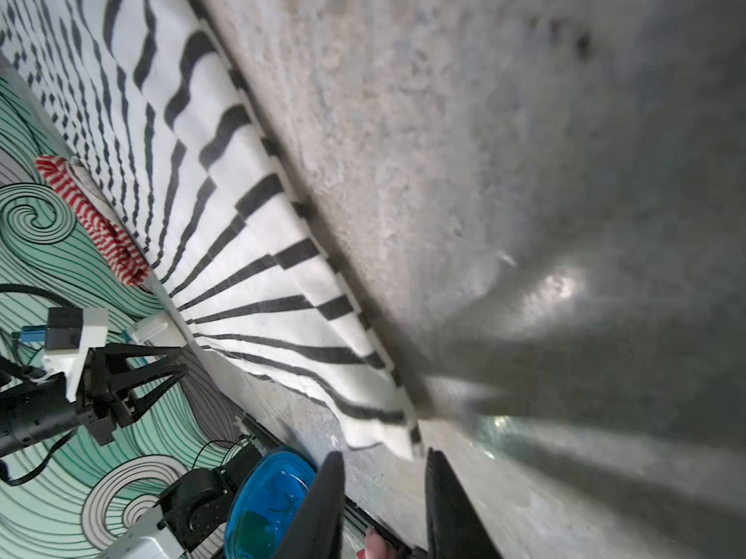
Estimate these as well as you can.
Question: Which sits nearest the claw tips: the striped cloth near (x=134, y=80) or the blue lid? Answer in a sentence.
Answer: When the striped cloth near (x=134, y=80) and the blue lid are compared by distance to the fingertips, the closer is the blue lid.

